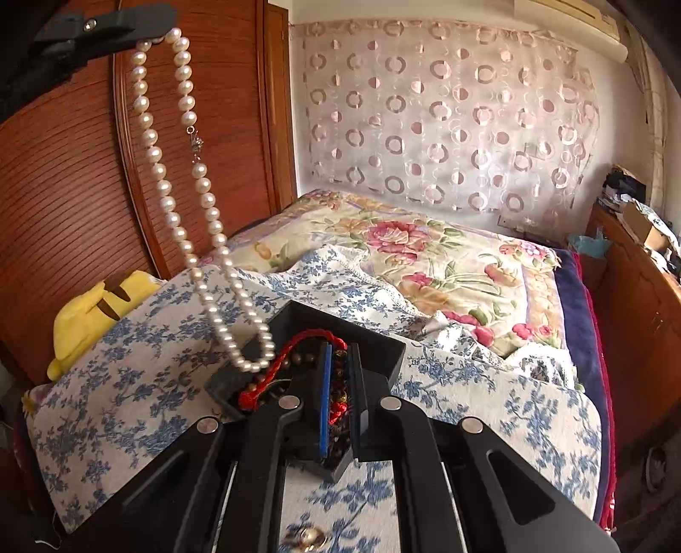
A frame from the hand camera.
Estimate the camera's range to the point at (444, 99). -> About 134 cm.
I need to know if the point at (319, 108) is closer than 400 cm to the camera. -> Yes.
How much farther off is the point at (546, 306) than the point at (498, 448)? -> About 65 cm.
Is the distance from the camera to the point at (366, 448) smaller than the distance from the camera to the point at (158, 310)? -> Yes.
distance from camera to the point at (335, 218)? -> About 121 cm.
How far is it from the point at (158, 310) over to the point at (546, 306)? -> About 108 cm.
For the log: distance between the point at (444, 99) and the point at (319, 108)? -> About 99 cm.
